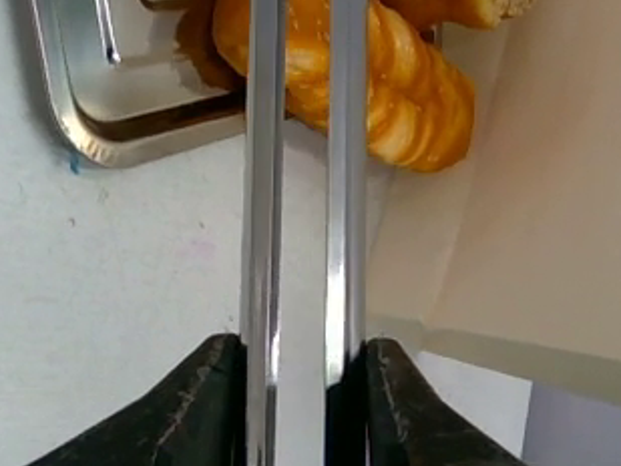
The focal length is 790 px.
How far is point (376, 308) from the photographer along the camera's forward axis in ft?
1.767

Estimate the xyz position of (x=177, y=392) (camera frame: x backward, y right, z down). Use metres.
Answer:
(-0.112, -0.019, 0.023)

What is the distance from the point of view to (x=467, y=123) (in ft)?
1.715

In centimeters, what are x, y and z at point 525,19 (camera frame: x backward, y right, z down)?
(-54.0, 14.7, -14.6)

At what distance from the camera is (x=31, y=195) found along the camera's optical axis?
1.052ft

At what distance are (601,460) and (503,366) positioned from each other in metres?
0.463

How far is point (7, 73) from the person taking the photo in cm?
30.7

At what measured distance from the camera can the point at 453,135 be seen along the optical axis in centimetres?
51.0

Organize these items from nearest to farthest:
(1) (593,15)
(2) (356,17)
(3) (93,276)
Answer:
1. (2) (356,17)
2. (3) (93,276)
3. (1) (593,15)

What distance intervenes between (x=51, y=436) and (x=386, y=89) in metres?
0.258

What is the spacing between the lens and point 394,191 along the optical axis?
56.4cm

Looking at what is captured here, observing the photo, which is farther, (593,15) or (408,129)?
(593,15)

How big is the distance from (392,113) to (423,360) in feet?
0.826

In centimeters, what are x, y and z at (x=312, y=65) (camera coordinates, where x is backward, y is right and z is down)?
(-39.6, 0.1, -8.3)

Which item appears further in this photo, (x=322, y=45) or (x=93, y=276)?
(x=322, y=45)

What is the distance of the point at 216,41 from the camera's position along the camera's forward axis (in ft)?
1.267

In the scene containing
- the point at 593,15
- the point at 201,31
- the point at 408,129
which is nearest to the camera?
the point at 201,31

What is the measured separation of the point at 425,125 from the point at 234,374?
1.229 feet

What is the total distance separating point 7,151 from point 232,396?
0.719 ft

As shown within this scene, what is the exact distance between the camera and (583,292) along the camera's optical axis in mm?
463

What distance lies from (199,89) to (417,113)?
0.483ft

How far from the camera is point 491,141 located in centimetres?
53.0

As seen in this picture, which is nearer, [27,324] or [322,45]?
[27,324]
